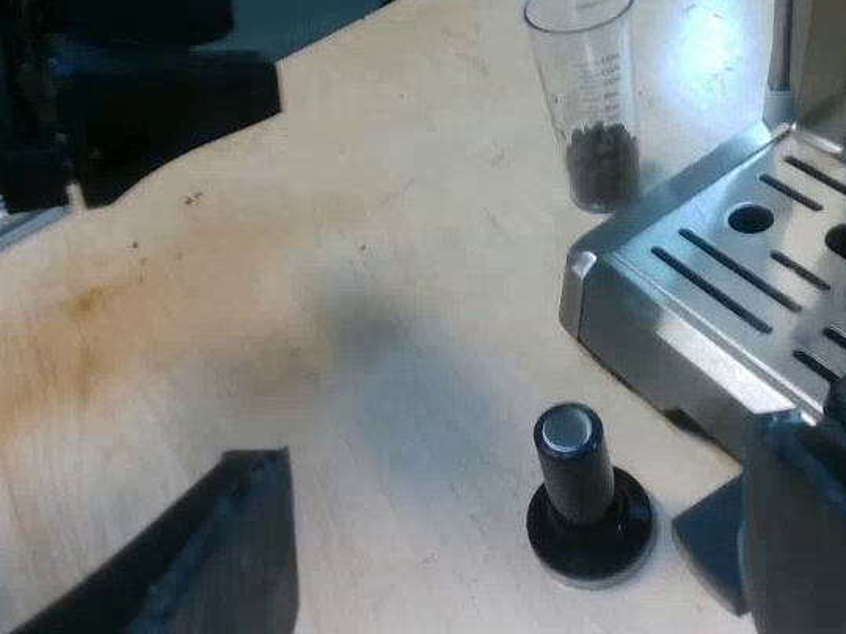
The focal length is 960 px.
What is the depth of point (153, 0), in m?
0.384
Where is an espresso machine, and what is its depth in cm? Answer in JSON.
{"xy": [788, 297], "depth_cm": 37.7}
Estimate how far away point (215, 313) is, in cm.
52.0
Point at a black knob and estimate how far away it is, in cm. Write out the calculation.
Location: (589, 513)
Endpoints: (527, 530), (621, 471)
Apparent size = √((621 - 527)² + (530 - 471)²) = 111 px
Physical size ≈ 4.5 cm
Distance from the camera = focal length × physical size / apparent size = 960 × 4.5 / 111 = 38.9 cm
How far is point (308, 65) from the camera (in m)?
0.684
